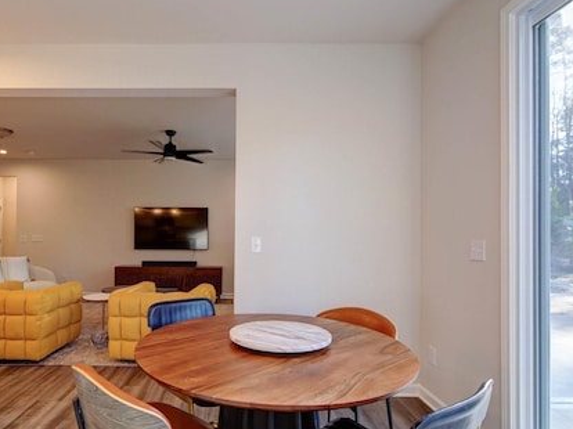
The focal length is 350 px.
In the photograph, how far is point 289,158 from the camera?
2.79 meters

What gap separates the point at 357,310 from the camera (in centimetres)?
214

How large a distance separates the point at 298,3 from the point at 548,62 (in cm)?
139

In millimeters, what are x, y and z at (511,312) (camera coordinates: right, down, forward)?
(1101, 503, 1978)

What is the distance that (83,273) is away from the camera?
6330 mm

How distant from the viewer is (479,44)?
233 centimetres

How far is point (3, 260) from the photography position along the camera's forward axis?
15.2 feet

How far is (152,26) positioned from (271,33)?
0.86 metres

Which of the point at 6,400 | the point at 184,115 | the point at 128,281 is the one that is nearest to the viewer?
the point at 6,400

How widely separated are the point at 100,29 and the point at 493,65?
2.53 metres

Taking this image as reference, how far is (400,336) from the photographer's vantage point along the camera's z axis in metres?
2.84

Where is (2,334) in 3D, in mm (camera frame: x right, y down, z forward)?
(-2669, 1123, 2878)

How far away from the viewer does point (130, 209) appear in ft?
21.6

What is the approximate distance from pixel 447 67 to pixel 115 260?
618cm

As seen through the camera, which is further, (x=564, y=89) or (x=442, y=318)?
(x=442, y=318)

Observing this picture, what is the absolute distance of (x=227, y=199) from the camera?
689 centimetres

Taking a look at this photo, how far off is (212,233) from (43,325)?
3963mm

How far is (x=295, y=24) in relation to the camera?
2595 mm

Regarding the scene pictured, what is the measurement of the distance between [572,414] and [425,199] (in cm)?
147

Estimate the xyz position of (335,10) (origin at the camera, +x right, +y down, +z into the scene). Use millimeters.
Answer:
(285, -1327, 2474)

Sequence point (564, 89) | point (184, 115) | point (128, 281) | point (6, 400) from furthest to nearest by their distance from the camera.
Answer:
1. point (128, 281)
2. point (184, 115)
3. point (6, 400)
4. point (564, 89)

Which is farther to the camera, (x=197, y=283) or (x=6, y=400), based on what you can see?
(x=197, y=283)

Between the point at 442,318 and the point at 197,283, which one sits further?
the point at 197,283
